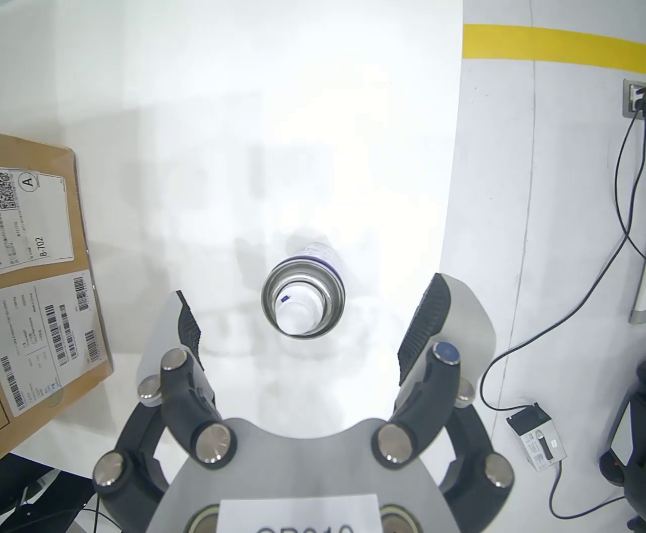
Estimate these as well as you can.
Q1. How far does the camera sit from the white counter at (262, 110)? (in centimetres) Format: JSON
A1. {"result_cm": 19.1}

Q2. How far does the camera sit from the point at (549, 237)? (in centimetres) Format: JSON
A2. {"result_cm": 75.0}

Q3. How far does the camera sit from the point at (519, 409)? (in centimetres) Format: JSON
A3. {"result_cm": 83.1}

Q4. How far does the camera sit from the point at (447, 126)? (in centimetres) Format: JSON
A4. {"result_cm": 18.2}

